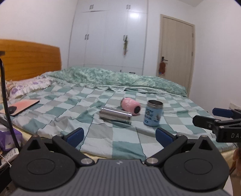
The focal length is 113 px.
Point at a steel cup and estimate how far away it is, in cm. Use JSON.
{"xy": [115, 115], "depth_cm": 50.2}
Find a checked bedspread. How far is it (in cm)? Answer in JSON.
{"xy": [105, 136], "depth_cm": 39.1}
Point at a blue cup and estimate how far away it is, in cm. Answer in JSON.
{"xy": [153, 115], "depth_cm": 48.5}
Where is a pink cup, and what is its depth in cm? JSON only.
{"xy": [130, 106], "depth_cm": 60.7}
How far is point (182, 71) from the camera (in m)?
2.178
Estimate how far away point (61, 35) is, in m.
1.794
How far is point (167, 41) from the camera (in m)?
2.032
